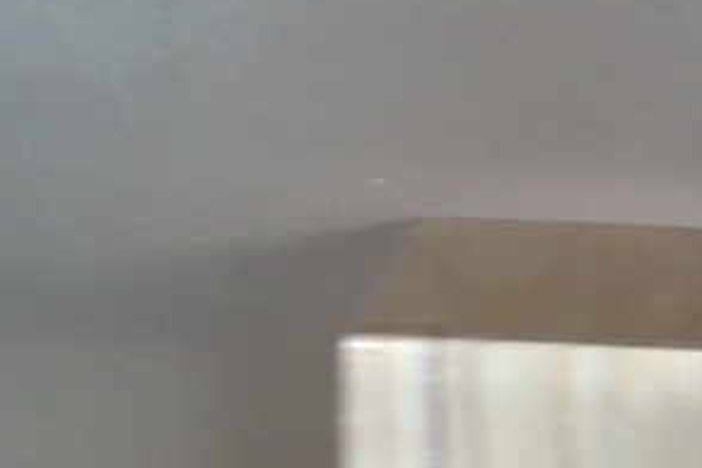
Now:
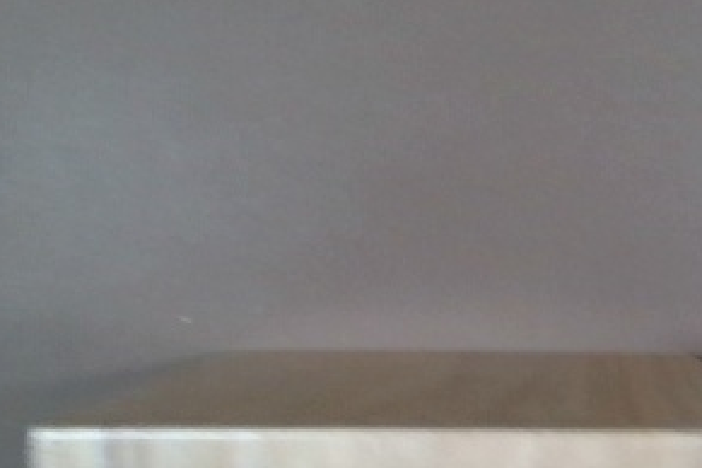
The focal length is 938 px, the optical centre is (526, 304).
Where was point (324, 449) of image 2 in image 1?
[672, 371]
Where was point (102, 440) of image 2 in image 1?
[423, 351]
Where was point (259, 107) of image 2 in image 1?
out of view
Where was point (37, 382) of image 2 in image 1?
[215, 243]
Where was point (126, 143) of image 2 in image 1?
out of view
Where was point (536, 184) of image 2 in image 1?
out of view
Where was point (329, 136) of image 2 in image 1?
out of view
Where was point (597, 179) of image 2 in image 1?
out of view
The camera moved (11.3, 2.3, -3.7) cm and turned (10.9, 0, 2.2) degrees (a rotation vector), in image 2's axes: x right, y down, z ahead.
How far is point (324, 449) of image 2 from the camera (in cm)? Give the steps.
In image 1: (672, 371)
Lens distortion: small
Without the rotation = (672, 371) rotated by (-10.9, 0, -2.2) degrees = (683, 549)
Parallax in x = 683 - 324 = 359 px
Pixels from centre = 683 - 526 = 157 px
Depth = (focal length × move right - pixels from centre × move ahead) / parallax = (938 × 11.3 - 157 × (-3.7)) / 359 = (10599.4 - (-580.9)) / 359 = 11180.3 / 359 = 31.1 cm
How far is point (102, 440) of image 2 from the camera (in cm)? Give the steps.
In image 1: (423, 351)
Lens distortion: small
Without the rotation = (423, 351) rotated by (-10.9, 0, -2.2) degrees = (425, 538)
Parallax in x = 425 - 102 = 323 px
Pixels from centre = 425 - 526 = -101 px
Depth = (focal length × move right - pixels from centre × move ahead) / parallax = (938 × 11.3 - (-101) × (-3.7)) / 323 = (10599.4 - 373.7) / 323 = 10225.7 / 323 = 31.7 cm
